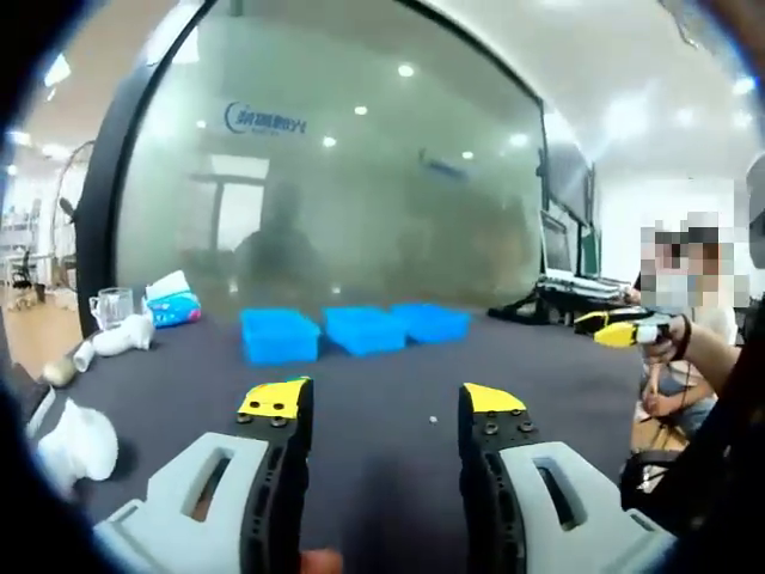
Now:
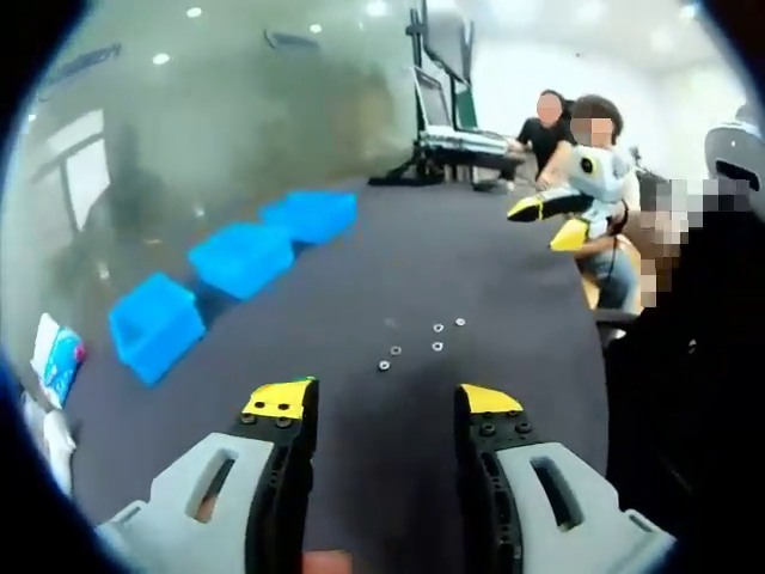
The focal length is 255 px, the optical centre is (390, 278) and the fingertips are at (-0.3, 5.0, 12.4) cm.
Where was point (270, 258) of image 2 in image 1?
[386, 336]
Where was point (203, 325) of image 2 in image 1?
[317, 356]
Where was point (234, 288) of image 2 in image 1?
[350, 345]
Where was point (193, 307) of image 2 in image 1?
[314, 339]
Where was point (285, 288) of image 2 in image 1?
[389, 360]
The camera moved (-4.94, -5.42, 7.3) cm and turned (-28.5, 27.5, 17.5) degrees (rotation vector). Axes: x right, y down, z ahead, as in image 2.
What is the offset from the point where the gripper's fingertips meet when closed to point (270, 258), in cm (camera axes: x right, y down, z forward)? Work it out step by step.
Match in image 1: (386, 336)
Lens distortion: too large to triangulate
Depth ≈ 32.4 cm
Right of the camera ≈ -16.5 cm
Down from the camera ≈ -2.8 cm
From the fingertips = (right, down, depth) - fingertips = (-16.5, -2.8, 32.4) - (-0.3, 5.0, 12.4) = (-16.2, -7.8, 20.0) cm
Between the fingers? no
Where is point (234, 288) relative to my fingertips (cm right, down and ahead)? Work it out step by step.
Match in image 1: (350, 345)
Lens distortion: large, but it mostly cancels out here
Without the rotation = (350, 345) rotated by (28.5, -27.5, -17.5) degrees = (211, 248)
Shift in y = 248 - 288 = -40 px
Pixels from centre = 248 - 278 = -30 px
Depth = (focal length × move down - pixels from centre × move ahead) / shift = (255 × (-5.42) - (-30) × 7.3) / (-40) = (-1382.1 - (-219)) / (-40) = -1163.1 / (-40) = 29.1 cm
Right of the camera ≈ -20.5 cm
Down from the camera ≈ 1.3 cm
From the fingertips = (right, down, depth) - fingertips = (-20.5, 1.3, 29.1) - (-0.3, 5.0, 12.4) = (-20.2, -3.7, 16.7) cm
Between the fingers? no
